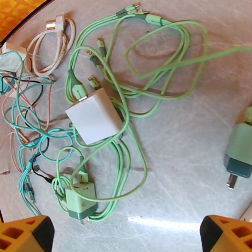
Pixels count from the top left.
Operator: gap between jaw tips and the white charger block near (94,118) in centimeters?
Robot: about 12 centimetres
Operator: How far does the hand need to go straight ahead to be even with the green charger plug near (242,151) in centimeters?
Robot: about 5 centimetres
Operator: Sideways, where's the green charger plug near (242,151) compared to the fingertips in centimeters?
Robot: right 10 centimetres
